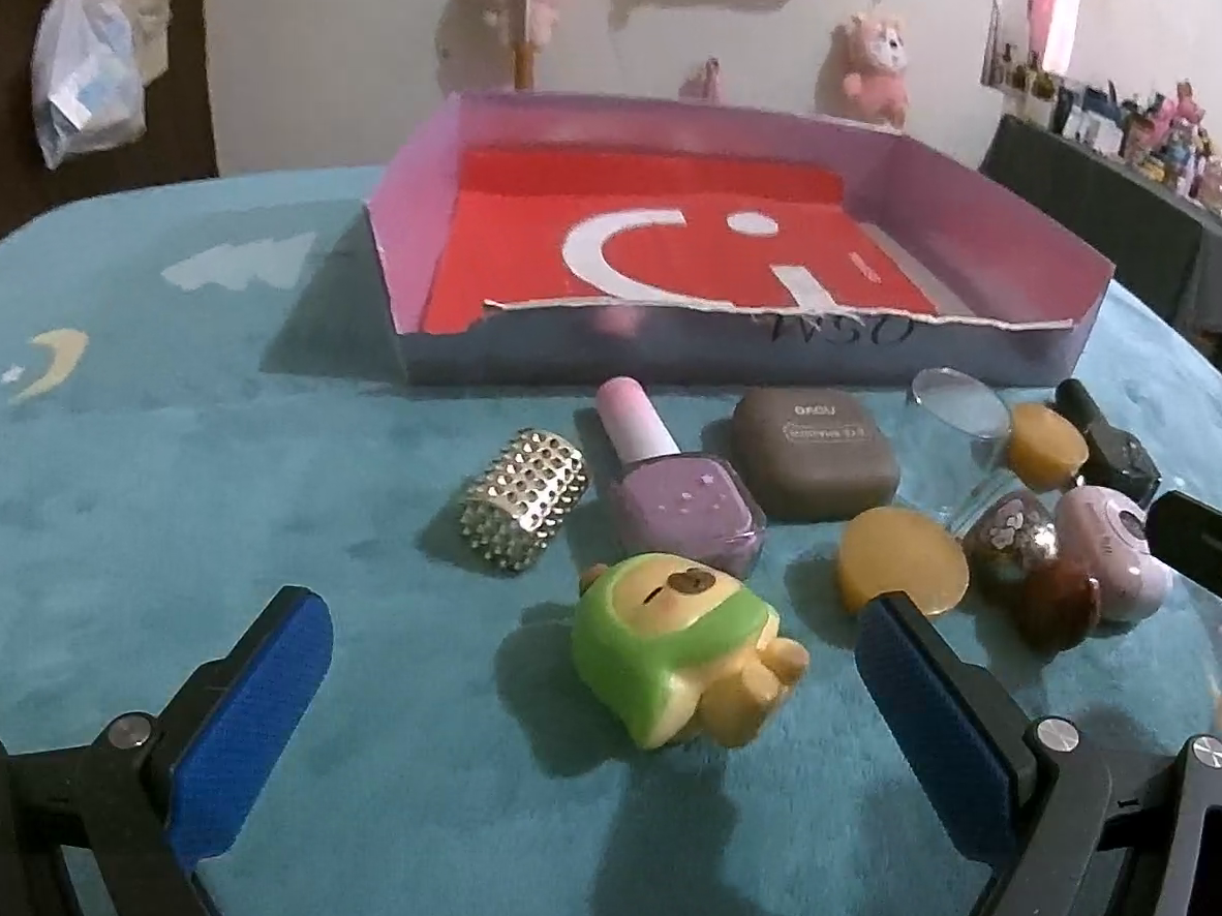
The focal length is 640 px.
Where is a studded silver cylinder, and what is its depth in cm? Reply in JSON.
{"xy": [523, 499], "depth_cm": 15.4}
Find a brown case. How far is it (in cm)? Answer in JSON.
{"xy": [812, 452], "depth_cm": 18.1}
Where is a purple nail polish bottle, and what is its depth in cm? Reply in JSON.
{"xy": [679, 499], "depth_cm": 16.1}
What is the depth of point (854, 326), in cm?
21.0
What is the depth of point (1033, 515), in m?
0.149
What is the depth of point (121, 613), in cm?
13.3
